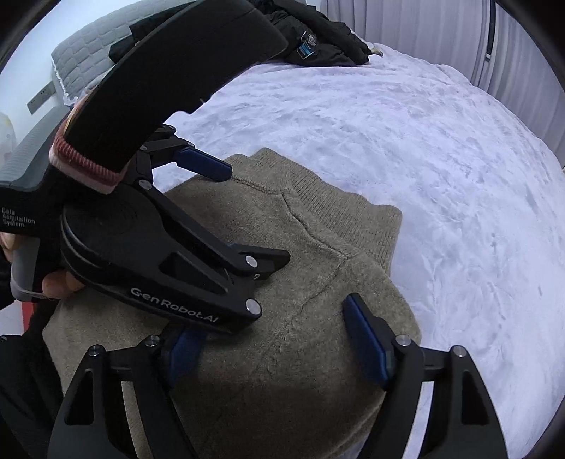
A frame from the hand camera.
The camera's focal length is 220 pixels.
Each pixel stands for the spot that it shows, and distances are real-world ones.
- Judging from the image, how far is the spot at (x=338, y=240) from the spot at (x=195, y=251)? Tell me briefly.
- Around 0.090 m.
- Judging from the image, how far is the spot at (x=257, y=404) from the spot at (x=291, y=364)? Tell me briefly.
- Around 0.028 m.
- Judging from the image, how far is the spot at (x=196, y=184) from the spot at (x=283, y=362)? Tell me briefly.
- Around 0.156 m.
- Looking at this photo, what's the depth of the spot at (x=195, y=251)? Answer in a sentence.
- I'd say 0.093 m.
- Can you tell how far the spot at (x=196, y=184) is from the camera? Tell me briefly.
- Somewhere near 0.178 m.
- What is the distance between the camera and the spot at (x=338, y=240)? Answer in a sentence.
- The camera is 0.138 m from the spot at (x=338, y=240).
- How far does the spot at (x=283, y=362) lie from the point of view of this shot? Tell me briefly.
- 0.096 m or so.
